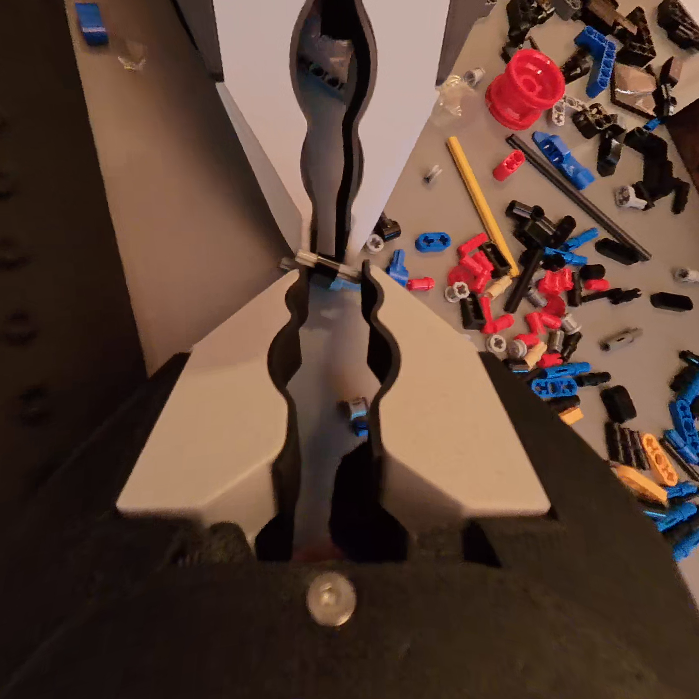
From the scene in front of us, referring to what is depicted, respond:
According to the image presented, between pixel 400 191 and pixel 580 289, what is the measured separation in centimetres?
9.5

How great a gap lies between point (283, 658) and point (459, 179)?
0.19 metres

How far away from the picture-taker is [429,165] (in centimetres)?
18.6

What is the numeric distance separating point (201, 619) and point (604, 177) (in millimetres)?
260

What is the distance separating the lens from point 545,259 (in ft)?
0.64

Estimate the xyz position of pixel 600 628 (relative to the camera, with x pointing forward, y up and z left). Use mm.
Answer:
(51, -31, -28)

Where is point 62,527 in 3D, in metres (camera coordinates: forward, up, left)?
(0.062, -0.025, 0.041)

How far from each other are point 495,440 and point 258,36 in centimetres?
11.1

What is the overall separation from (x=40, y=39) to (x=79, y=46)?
0.02 m

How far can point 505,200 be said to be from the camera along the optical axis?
0.20 m

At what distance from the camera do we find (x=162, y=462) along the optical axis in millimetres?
70

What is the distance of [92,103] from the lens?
14.3 centimetres

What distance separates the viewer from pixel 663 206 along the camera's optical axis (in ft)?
0.75

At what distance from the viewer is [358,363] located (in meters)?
0.16

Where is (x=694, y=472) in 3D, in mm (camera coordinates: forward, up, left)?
(196, -53, -153)

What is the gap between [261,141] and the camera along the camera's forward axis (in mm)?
114

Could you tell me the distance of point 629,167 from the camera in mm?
228
